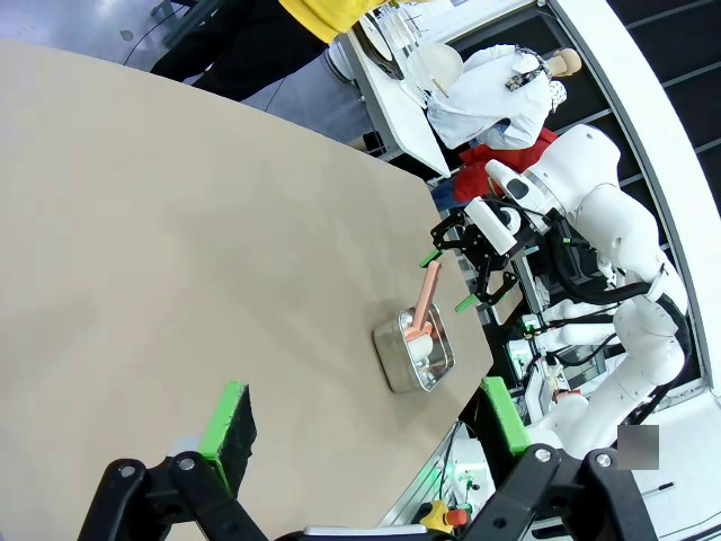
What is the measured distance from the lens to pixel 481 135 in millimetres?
1965

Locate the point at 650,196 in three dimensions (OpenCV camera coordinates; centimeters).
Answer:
(287.1, -78.8, 326.6)

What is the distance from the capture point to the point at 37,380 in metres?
0.208

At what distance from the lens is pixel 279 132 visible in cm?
58.8

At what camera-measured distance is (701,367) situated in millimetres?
3197

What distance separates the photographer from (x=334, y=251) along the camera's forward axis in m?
0.602

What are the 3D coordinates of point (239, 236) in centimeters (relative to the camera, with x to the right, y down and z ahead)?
(-13.3, -4.5, 43.9)

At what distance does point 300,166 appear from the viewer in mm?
608

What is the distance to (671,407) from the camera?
3.288 m

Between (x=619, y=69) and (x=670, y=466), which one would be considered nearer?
(x=670, y=466)

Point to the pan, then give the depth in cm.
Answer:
(393,361), 58.1 cm

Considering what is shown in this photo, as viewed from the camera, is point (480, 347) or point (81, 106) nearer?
point (81, 106)

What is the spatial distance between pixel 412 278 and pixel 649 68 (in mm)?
3965

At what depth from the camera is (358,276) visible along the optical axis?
0.638 meters

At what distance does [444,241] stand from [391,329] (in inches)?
6.09

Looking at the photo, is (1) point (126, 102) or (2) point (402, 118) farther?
(2) point (402, 118)

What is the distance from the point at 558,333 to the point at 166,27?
2531 mm

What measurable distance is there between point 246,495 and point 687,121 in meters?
4.449
